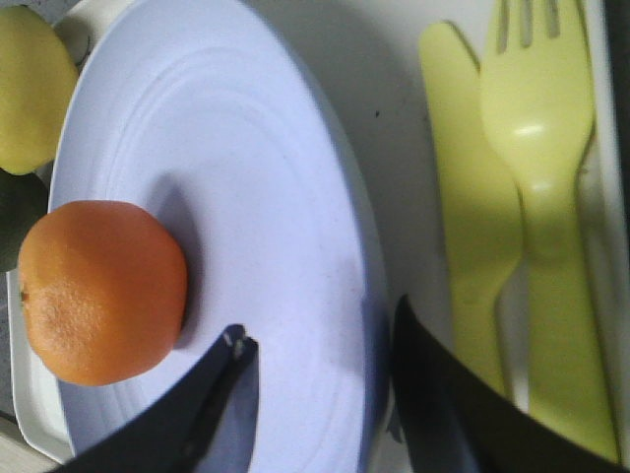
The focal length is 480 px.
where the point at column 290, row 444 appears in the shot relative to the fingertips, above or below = below
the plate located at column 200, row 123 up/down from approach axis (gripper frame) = up 1.6 inches
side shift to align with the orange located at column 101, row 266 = left 3.0 inches
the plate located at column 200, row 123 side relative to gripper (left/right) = left
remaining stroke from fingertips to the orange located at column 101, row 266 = 2.2 inches
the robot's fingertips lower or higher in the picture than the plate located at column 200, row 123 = lower
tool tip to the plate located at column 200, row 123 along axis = 3.9 inches
